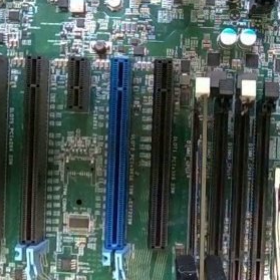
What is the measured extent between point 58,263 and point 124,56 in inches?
4.22

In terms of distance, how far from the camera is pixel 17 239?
198mm

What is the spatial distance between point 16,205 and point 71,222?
0.094 feet

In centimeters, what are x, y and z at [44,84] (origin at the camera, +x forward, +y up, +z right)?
(19.5, 2.6, -4.6)

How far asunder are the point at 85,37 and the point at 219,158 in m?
0.09

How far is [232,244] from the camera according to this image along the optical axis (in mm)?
186

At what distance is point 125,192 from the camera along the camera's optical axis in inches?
7.57

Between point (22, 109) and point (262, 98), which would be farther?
point (22, 109)

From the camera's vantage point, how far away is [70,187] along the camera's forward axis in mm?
197

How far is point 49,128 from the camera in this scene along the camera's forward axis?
199 mm

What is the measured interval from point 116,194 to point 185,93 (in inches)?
2.31

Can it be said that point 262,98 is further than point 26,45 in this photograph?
No

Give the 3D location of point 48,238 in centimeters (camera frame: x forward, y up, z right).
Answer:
(19.7, -4.9, -4.5)

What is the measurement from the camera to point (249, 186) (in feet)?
0.61

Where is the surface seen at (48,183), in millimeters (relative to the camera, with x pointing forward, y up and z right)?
(198, -21, -45)

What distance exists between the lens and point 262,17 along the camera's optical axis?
0.19 m

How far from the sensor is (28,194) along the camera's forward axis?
0.19 meters

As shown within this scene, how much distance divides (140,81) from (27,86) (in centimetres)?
5.4

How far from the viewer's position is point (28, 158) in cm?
19.3
